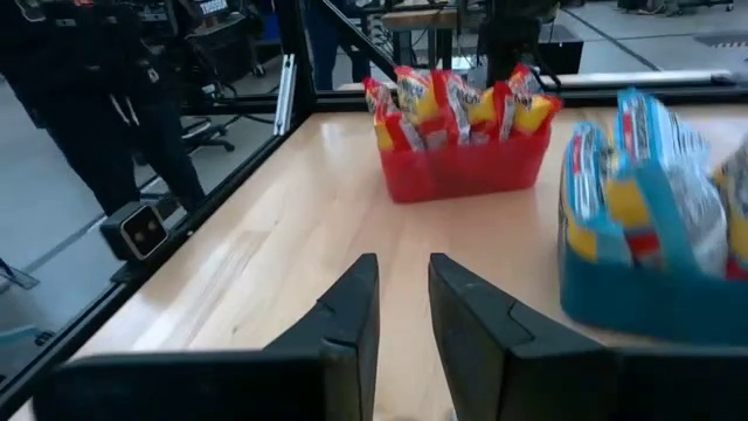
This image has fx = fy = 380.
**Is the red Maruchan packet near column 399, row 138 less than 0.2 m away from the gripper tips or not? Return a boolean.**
false

